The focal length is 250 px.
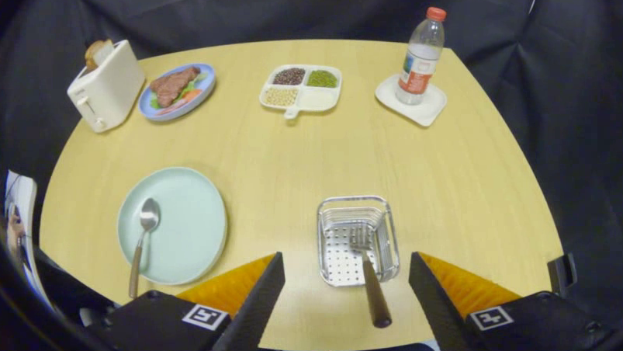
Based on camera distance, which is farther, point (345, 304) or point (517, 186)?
point (517, 186)

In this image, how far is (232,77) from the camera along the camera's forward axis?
0.556m

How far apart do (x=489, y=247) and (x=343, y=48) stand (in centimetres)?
64.3

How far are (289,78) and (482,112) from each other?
0.442m

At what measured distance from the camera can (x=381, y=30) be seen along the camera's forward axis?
699mm

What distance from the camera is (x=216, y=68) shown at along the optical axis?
0.588 metres

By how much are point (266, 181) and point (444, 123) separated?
35.8 centimetres

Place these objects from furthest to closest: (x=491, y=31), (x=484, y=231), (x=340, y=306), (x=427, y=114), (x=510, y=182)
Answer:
(x=491, y=31)
(x=427, y=114)
(x=510, y=182)
(x=484, y=231)
(x=340, y=306)

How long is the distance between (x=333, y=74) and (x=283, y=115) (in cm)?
16.0

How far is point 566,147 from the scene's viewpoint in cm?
49.5

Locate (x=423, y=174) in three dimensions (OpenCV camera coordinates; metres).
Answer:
(0.180, 0.000, 0.376)

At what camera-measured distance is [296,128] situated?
0.447 m

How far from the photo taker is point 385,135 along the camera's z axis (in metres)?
0.427

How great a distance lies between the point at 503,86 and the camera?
0.716 m

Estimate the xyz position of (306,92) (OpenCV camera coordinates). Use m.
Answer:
(-0.013, -0.189, 0.473)

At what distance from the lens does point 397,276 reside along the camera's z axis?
291 millimetres

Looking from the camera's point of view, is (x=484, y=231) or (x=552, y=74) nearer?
(x=484, y=231)
